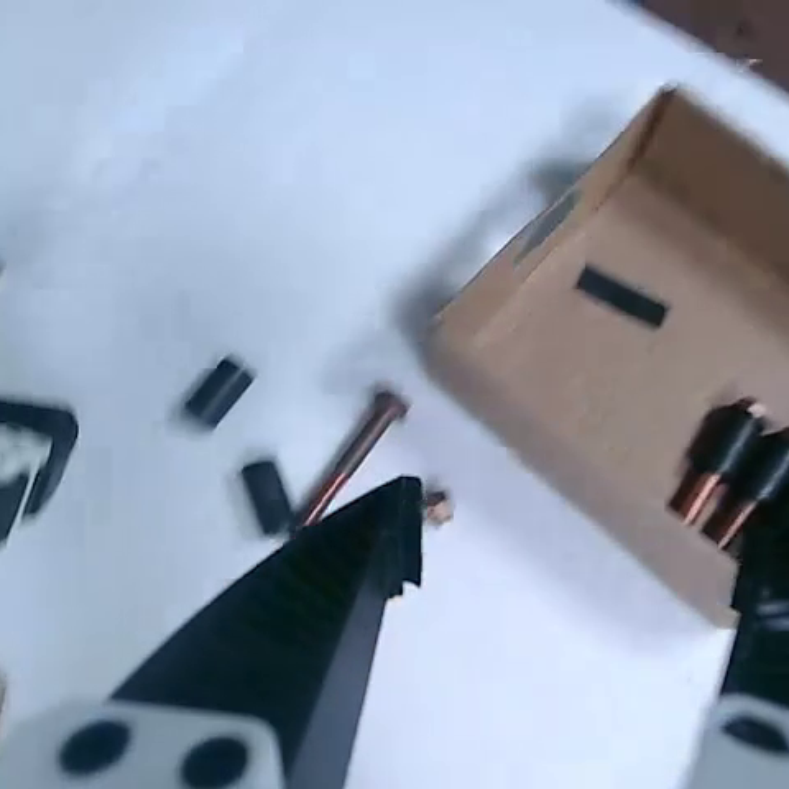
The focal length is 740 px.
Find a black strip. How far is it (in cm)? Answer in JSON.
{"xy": [627, 299], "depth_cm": 39.6}
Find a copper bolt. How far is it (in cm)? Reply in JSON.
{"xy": [390, 406], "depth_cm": 34.6}
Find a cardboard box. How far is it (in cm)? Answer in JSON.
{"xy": [761, 291], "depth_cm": 41.0}
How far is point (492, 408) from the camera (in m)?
0.342
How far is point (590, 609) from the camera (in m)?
0.342
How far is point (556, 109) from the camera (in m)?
0.438
